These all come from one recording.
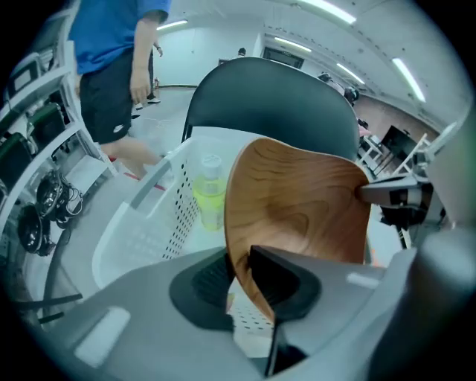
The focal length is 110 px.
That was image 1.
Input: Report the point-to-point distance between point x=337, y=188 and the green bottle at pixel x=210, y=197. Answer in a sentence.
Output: Going straight from point x=337, y=188 to the green bottle at pixel x=210, y=197 covers 21.4 cm.
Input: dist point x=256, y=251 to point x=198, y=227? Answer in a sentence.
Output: distance from point x=256, y=251 to point x=198, y=227 is roughly 23.2 cm
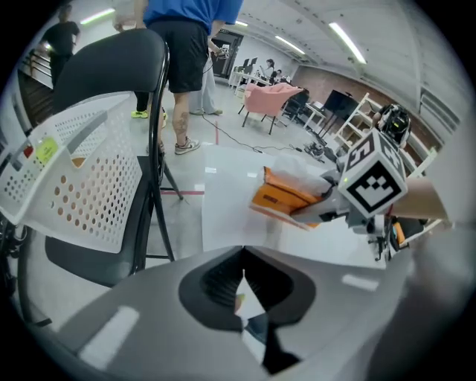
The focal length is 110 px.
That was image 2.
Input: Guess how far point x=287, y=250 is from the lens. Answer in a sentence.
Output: The distance between the lens and point x=287, y=250 is 25.4 cm.
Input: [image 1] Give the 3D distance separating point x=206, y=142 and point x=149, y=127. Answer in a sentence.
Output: From point x=206, y=142 to point x=149, y=127 it is 197.0 cm.
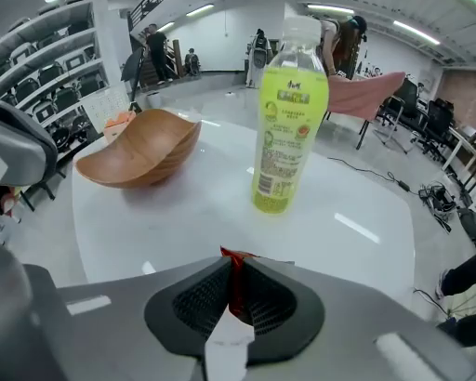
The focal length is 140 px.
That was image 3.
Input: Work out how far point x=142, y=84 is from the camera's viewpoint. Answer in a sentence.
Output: Point x=142, y=84 is at a depth of 295.3 cm.
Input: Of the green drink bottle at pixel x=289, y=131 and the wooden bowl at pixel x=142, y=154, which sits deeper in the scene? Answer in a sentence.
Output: Between the green drink bottle at pixel x=289, y=131 and the wooden bowl at pixel x=142, y=154, the greater distance from the camera belongs to the wooden bowl.
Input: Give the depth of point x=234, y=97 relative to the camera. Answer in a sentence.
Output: The camera is separated from point x=234, y=97 by 227.7 cm.
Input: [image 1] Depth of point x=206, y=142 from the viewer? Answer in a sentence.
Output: Along the camera's viewing axis, point x=206, y=142 is 19.4 cm out.
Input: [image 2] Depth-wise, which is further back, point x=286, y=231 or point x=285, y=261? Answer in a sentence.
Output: Between point x=286, y=231 and point x=285, y=261, the more distant from the lens is point x=286, y=231.
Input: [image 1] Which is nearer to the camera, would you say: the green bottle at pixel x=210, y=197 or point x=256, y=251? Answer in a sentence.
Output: Between the green bottle at pixel x=210, y=197 and point x=256, y=251, the one that comes first in depth is point x=256, y=251.
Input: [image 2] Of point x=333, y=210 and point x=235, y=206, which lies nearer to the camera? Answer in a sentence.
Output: Between point x=333, y=210 and point x=235, y=206, the one that comes first in depth is point x=333, y=210.
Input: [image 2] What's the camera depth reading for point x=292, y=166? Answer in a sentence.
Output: The distance between the lens and point x=292, y=166 is 21.0 cm.
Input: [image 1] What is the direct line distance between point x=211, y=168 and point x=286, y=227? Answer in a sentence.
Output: The actual distance between point x=211, y=168 and point x=286, y=227 is close to 14.0 cm.
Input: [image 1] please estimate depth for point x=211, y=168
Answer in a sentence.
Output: The image puts point x=211, y=168 at a depth of 13.4 cm.
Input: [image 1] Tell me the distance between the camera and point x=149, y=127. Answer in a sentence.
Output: Looking through the camera, point x=149, y=127 is about 131.0 cm away.
